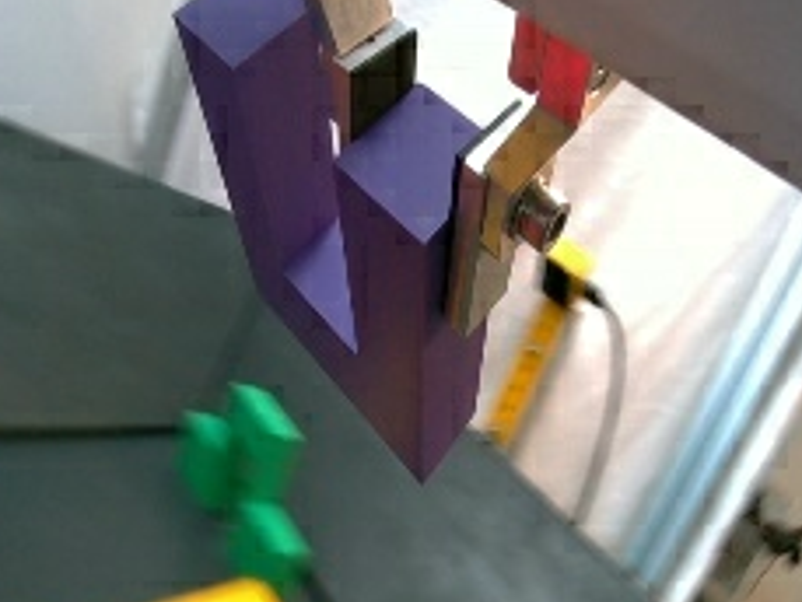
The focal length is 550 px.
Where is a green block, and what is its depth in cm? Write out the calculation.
Pixel: (267, 544)
Edge pixels: (232, 547), (306, 547)
Size in pixels = 306 - 232 = 74 px
Physical size ~ 6.6 cm
Depth = focal length * physical size / size in pixels = 550 * 6.6 / 74 = 49.1 cm
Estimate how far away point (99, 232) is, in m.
0.53
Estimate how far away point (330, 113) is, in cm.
18.3
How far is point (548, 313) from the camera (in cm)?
58.0
